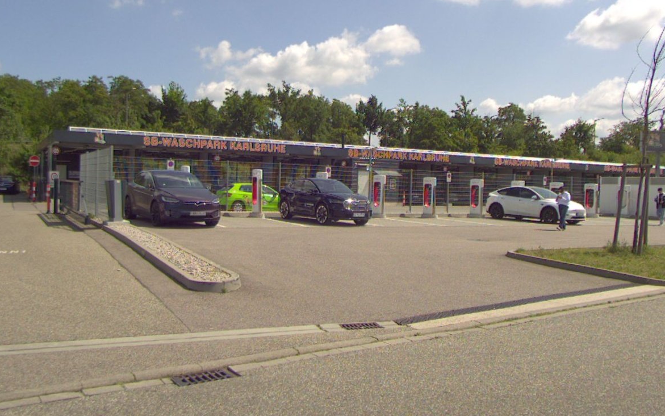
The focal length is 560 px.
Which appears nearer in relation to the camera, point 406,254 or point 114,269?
point 114,269

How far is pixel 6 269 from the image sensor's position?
845cm

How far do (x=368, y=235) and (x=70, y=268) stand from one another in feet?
27.9

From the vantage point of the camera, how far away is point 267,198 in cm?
2628

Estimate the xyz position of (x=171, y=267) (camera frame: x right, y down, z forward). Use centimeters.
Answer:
(-253, 90, 862)

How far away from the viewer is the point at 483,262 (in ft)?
37.5

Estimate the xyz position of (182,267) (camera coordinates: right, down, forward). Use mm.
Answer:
(-2331, 885, 8539)

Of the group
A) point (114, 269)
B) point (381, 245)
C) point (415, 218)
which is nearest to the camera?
point (114, 269)

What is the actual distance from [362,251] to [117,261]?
16.5ft

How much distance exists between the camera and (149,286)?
25.3 ft

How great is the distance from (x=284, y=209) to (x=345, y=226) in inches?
183

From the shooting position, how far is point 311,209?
20.0 metres

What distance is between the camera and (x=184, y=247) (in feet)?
33.7

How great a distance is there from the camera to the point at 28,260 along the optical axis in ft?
30.1

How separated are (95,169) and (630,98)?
583 inches

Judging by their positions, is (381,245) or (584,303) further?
(381,245)

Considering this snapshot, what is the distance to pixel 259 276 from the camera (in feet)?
28.6

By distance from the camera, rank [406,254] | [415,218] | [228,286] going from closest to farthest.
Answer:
1. [228,286]
2. [406,254]
3. [415,218]

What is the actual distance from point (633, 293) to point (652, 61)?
6709 millimetres

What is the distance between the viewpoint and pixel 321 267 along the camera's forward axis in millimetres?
9848

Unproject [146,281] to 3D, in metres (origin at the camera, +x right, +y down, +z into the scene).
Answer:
(-2.79, 1.06, 8.23)

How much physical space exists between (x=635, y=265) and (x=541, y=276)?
7.62 ft
